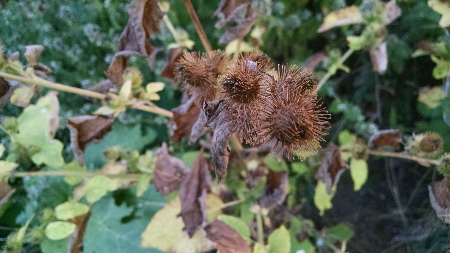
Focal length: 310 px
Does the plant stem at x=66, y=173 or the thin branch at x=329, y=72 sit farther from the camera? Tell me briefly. That would be the thin branch.
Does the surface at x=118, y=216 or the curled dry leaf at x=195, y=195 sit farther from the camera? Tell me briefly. That would be the surface at x=118, y=216.
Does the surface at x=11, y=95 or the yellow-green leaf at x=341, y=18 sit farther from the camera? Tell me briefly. That would be the yellow-green leaf at x=341, y=18.
